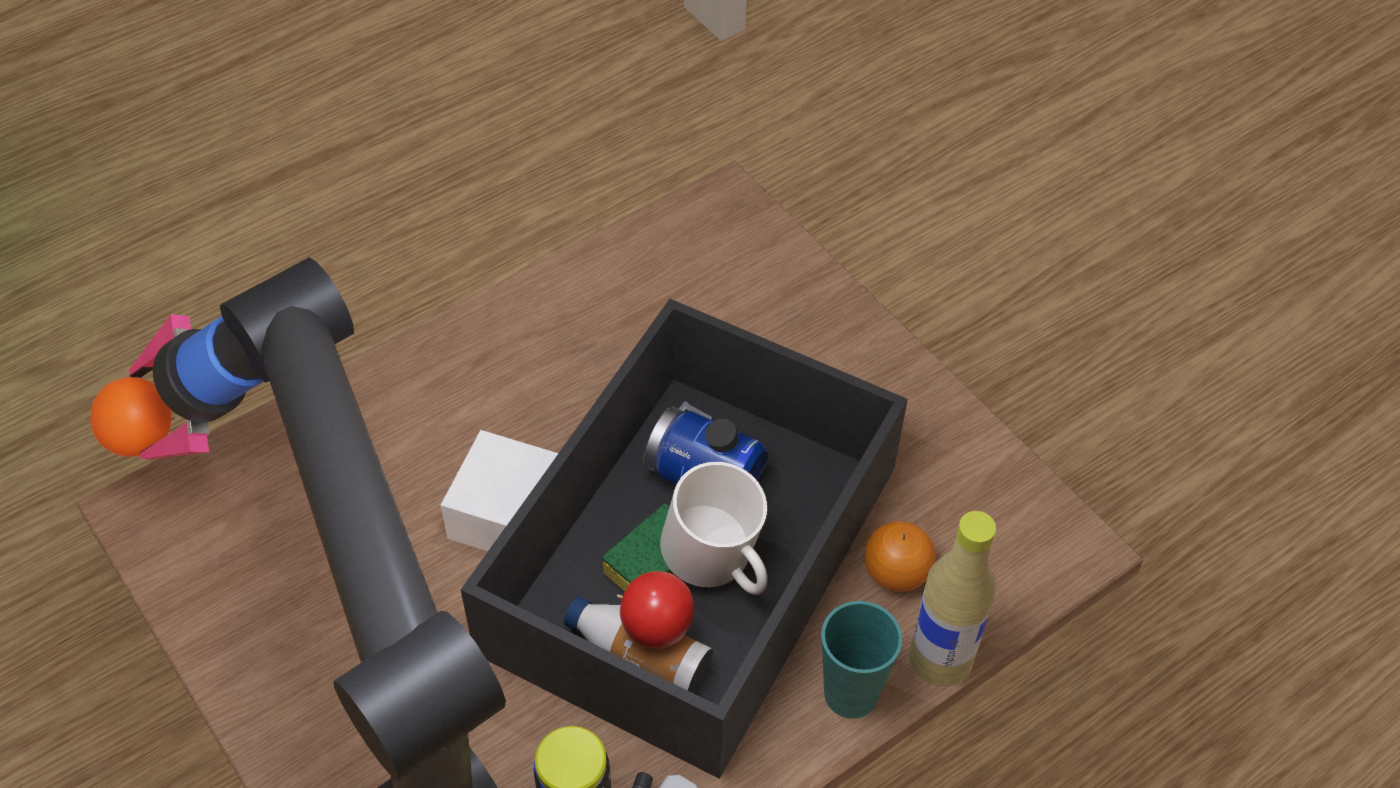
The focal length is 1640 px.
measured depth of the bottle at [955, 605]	1.40 metres
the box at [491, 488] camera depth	1.57 metres
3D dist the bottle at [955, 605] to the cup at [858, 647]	0.13 metres
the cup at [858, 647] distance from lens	1.49 metres
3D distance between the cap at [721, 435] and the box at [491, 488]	0.23 metres
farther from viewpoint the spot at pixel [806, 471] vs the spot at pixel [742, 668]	the spot at pixel [806, 471]
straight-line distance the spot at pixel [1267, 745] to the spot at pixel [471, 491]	1.39 metres
